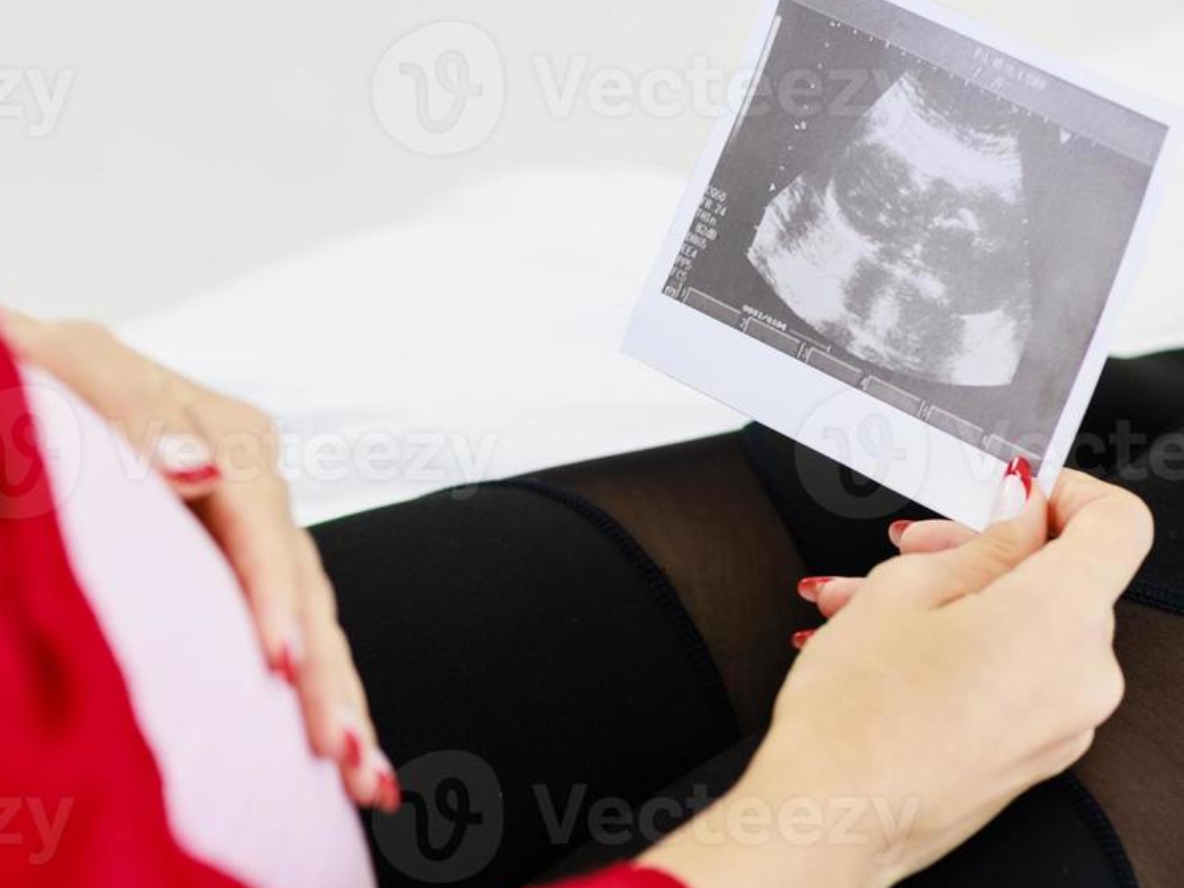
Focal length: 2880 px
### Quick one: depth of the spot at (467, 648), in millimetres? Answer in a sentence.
The estimated depth of the spot at (467, 648) from the camera is 623 millimetres.

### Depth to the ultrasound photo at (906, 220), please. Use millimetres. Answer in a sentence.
The ultrasound photo at (906, 220) sits 642 millimetres from the camera.

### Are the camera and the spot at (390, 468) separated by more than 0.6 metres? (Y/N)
Y

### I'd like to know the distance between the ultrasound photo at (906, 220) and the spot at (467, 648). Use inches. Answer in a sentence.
Taking depth into account, the ultrasound photo at (906, 220) and the spot at (467, 648) are 5.4 inches apart.

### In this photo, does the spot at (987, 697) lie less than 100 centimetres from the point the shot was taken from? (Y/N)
Y

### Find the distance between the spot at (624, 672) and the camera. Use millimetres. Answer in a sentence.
The distance between the lens and the spot at (624, 672) is 635 millimetres.

